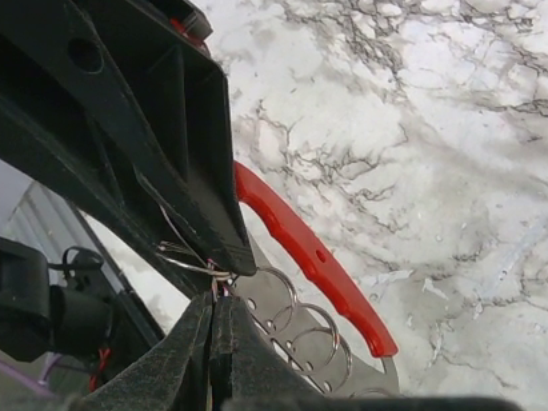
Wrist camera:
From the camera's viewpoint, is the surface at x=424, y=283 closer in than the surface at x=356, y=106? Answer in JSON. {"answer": true}
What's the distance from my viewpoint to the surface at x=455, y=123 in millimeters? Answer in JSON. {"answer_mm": 371}
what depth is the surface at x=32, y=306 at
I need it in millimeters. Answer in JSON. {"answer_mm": 407}
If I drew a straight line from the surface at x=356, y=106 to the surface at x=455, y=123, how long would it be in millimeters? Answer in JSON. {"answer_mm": 83}
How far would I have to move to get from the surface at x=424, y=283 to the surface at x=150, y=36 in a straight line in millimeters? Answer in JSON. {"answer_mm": 245}
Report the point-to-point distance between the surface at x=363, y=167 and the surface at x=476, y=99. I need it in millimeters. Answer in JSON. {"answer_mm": 89}
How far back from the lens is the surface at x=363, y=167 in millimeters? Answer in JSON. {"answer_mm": 402}
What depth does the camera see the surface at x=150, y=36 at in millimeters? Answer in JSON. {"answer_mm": 168}
